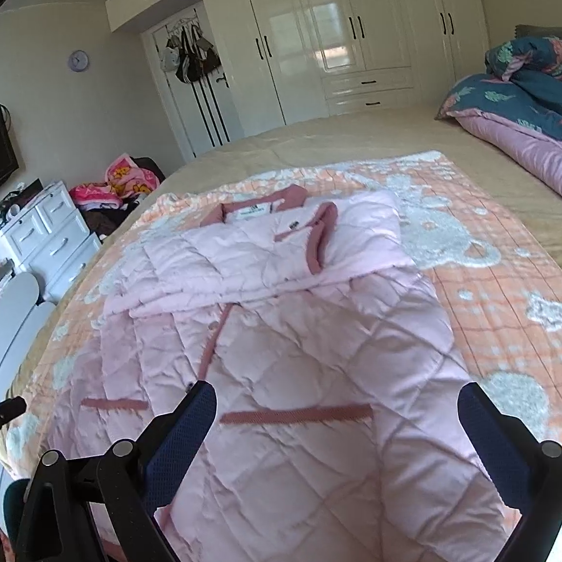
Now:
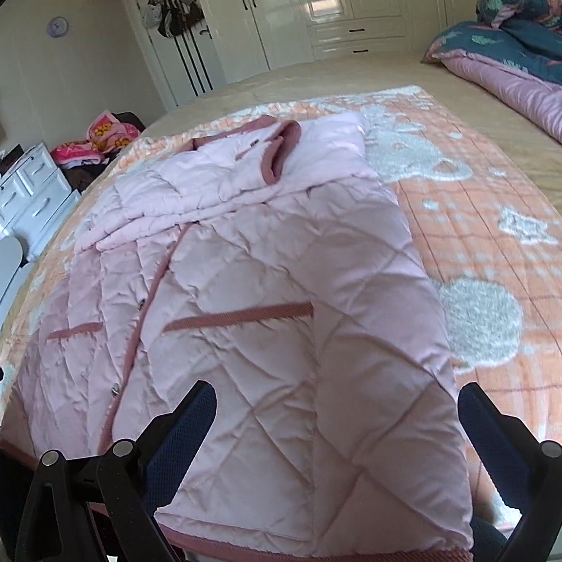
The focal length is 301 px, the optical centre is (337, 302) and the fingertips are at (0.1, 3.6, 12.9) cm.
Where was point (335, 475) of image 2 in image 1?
[403, 552]
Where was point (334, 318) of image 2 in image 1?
[393, 421]
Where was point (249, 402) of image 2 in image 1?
[319, 494]
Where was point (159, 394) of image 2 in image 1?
[224, 484]
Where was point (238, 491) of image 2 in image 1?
out of view
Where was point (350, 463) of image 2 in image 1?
[416, 543]
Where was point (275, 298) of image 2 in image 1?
[335, 399]
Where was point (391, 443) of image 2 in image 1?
[449, 526]
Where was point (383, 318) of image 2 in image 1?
[437, 421]
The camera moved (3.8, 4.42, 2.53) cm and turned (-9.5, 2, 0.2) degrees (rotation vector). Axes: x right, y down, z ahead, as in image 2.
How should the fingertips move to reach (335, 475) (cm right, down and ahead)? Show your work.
Same point in image 1: (403, 552)
Lens distortion: too large to triangulate
Depth by eye ≈ 13.7 cm
Right of the camera ≈ -0.1 cm
Down from the camera ≈ 9.0 cm
From the fingertips = (right, down, depth) - fingertips = (-0.1, 9.0, 13.7) - (0.1, 3.6, 12.9) = (-0.2, 5.4, 0.8) cm
Would the fingertips close on that exact spot? no
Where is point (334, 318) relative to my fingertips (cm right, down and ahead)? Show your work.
Same point in image 1: (393, 421)
Lens distortion: too large to triangulate
Depth by eye ≈ 20.5 cm
Right of the camera = (x - centre x) * depth / focal length = (334 - 337) * 20.5 / 301 = -0.2 cm
Down from the camera = (y - centre y) * depth / focal length = (318 - 302) * 20.5 / 301 = 1.1 cm
From the fingertips = (right, down, depth) - fingertips = (-0.2, 1.1, 20.5) - (0.1, 3.6, 12.9) = (-0.3, -2.5, 7.6) cm
Would the fingertips close on that exact spot? no
